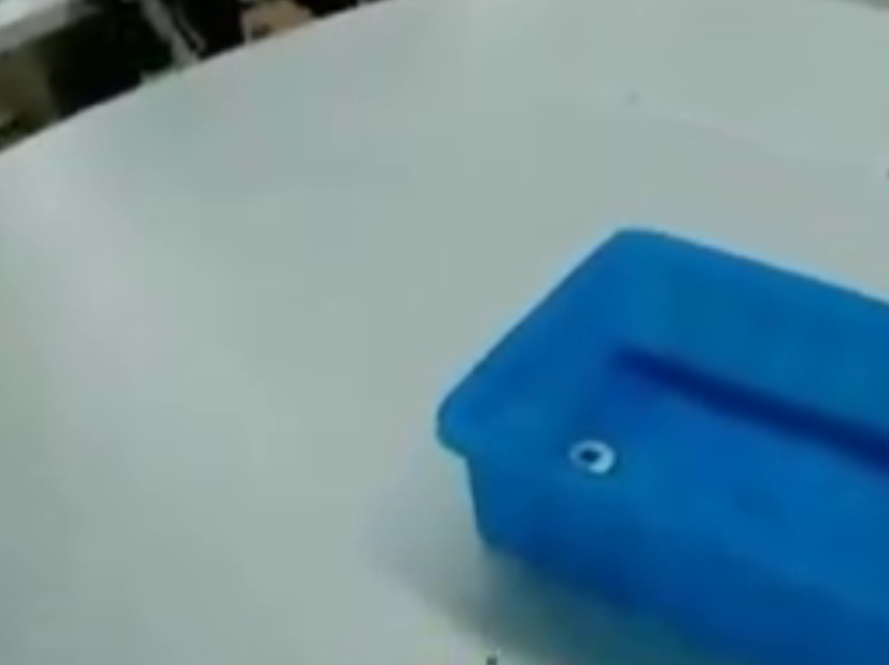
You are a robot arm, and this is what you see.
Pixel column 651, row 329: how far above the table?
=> About 2.0 cm
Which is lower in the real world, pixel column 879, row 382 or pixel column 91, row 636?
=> Pixel column 91, row 636
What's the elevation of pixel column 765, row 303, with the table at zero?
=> About 4.2 cm
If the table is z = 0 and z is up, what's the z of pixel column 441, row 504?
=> About 0.0 cm
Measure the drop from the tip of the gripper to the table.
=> About 6.4 cm
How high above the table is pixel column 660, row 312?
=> About 2.7 cm
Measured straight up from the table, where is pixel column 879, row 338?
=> About 4.3 cm
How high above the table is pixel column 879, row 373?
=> About 3.0 cm
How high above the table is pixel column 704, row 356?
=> About 1.5 cm
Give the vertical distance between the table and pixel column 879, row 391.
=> About 2.4 cm
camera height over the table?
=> About 18.9 cm
